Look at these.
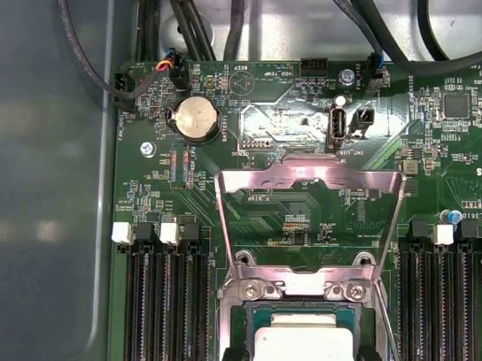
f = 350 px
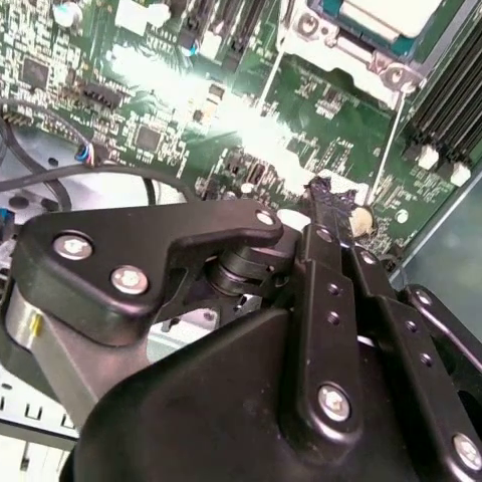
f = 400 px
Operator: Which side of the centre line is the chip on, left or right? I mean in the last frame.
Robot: left
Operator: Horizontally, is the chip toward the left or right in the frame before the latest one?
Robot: right
